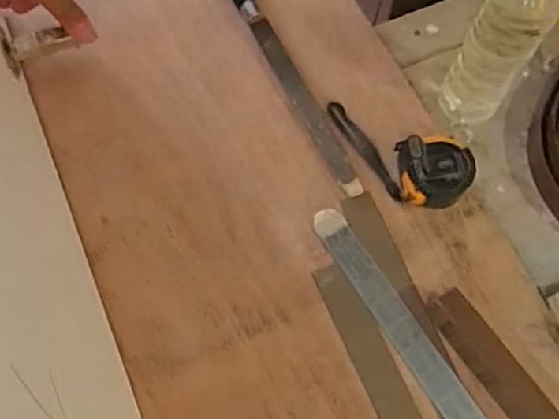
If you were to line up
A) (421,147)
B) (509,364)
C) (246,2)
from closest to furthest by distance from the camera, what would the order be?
(509,364) < (421,147) < (246,2)

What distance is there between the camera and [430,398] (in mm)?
486

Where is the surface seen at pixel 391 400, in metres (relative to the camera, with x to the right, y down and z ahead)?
(0.089, 0.152, 0.484)

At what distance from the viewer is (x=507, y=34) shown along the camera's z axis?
483 millimetres

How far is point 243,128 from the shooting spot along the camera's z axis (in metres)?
0.566

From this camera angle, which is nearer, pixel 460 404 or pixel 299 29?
pixel 460 404

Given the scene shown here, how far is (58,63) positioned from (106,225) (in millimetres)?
181

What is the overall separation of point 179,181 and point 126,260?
8.3 cm

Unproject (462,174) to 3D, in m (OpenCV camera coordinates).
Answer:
(0.154, -0.029, 0.525)

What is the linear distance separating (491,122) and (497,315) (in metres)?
0.185

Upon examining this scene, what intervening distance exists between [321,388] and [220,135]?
0.241 meters

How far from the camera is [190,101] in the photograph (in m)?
0.580

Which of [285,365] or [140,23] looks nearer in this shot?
[285,365]

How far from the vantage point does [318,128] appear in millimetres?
569

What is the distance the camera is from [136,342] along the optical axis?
0.500 meters

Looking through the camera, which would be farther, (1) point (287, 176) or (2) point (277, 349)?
(1) point (287, 176)

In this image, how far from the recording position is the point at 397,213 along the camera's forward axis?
0.542 m

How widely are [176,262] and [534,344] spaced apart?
30.5 cm

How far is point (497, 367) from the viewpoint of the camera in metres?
0.476

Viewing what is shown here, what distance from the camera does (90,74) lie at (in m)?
0.593

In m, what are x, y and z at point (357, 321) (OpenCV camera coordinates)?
(0.064, 0.093, 0.505)

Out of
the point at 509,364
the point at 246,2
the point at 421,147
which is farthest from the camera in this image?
the point at 246,2

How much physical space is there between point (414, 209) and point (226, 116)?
0.190 m
